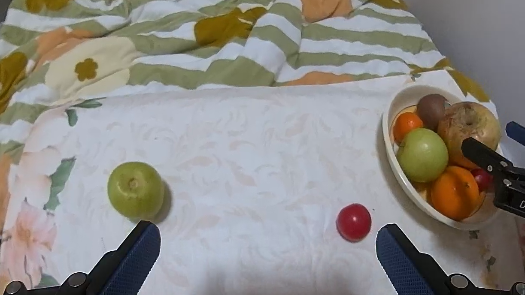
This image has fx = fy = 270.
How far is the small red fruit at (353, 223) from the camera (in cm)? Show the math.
Physical span: about 3.2 cm
Opposite edges: (337, 231), (370, 215)
Span in the image = sqrt((370 - 337)^2 + (231 - 215)^2) = 37 px
Depth = focal length * physical span / span in the image = 270 * 3.2 / 37 = 23.4 cm
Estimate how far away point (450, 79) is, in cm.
35.3
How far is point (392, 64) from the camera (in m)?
0.579
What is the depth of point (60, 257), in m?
0.189
